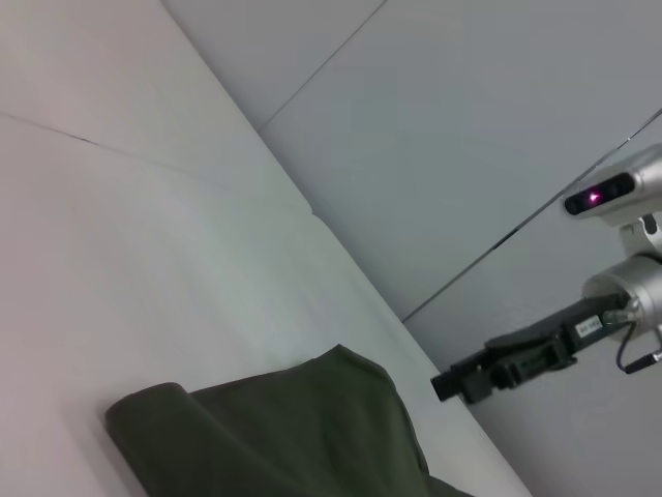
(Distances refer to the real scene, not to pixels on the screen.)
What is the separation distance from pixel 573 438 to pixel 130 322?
2.056 feet

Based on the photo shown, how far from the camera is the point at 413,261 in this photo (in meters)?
0.885

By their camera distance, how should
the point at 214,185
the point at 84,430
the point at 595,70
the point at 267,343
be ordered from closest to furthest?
the point at 84,430
the point at 267,343
the point at 214,185
the point at 595,70

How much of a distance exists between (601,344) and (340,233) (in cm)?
37.4

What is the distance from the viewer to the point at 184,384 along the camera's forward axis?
1.247ft

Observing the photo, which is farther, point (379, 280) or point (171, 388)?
point (379, 280)

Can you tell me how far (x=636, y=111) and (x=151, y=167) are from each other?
1.952 feet

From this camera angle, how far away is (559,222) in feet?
2.688

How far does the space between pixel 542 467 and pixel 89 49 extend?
72.4 centimetres

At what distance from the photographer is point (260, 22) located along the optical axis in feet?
3.229

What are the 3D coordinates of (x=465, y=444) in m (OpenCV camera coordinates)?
(0.161, 0.218, 0.719)

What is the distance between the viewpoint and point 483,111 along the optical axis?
0.857m

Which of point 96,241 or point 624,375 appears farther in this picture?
point 624,375

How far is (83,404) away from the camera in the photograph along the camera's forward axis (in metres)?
0.307

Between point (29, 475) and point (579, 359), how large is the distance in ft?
2.310

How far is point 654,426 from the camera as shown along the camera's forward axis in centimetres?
76.6

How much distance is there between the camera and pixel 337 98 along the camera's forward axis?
0.934 meters

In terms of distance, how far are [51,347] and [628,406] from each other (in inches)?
27.55

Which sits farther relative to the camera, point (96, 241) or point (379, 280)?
point (379, 280)

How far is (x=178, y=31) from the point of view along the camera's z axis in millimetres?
1010

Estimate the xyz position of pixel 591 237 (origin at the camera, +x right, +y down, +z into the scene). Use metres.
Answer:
(0.338, -0.019, 0.805)

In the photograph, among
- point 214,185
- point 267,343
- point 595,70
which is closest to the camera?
point 267,343

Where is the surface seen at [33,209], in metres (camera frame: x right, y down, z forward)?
(-0.176, -0.026, 0.385)
